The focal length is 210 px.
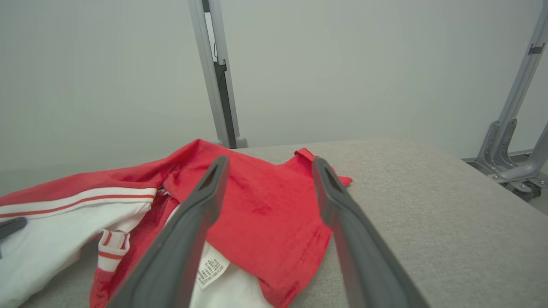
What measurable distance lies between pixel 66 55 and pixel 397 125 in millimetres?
1094

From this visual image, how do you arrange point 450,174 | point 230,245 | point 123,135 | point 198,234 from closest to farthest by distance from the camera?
1. point 198,234
2. point 230,245
3. point 450,174
4. point 123,135

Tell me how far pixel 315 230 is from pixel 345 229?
0.132 m

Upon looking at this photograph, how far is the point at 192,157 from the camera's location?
0.865ft

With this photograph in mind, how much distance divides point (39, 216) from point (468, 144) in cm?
119.1

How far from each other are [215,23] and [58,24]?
17.53 inches

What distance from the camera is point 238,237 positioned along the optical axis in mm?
190

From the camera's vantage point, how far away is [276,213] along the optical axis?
0.717 ft

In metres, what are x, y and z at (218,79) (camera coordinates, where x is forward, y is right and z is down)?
(0.673, -0.179, -0.290)

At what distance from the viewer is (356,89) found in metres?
0.693

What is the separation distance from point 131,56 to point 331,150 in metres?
0.645

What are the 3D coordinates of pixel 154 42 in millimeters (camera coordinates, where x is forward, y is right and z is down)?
(593, -345, -364)

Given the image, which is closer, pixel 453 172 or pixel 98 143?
pixel 453 172

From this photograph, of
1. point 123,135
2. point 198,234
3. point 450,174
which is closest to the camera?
point 198,234

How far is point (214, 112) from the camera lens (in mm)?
708

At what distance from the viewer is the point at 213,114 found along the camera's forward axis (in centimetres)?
70.8

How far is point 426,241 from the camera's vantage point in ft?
0.663

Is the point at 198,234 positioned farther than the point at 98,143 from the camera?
No

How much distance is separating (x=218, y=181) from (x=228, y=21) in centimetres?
65.8

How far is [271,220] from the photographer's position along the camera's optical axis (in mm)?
211

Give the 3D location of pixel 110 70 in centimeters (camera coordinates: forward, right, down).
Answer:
(62.1, -49.8, -30.1)

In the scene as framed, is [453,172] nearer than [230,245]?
No

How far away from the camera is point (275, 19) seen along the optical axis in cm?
58.7
